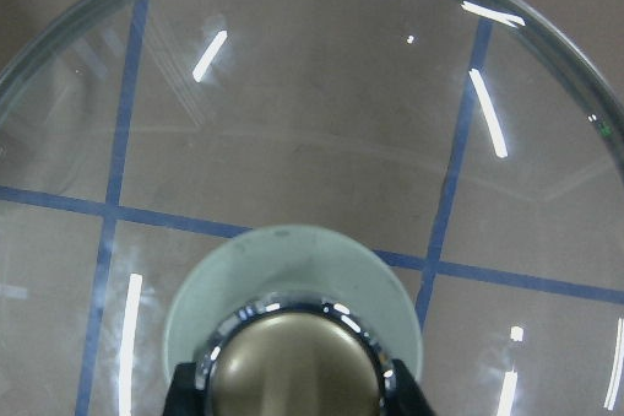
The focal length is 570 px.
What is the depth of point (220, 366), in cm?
14.0
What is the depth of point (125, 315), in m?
0.385
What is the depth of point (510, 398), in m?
0.434
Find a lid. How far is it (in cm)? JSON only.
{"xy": [347, 85], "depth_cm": 37.8}
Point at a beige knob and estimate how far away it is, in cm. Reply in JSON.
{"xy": [293, 392], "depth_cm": 13.8}
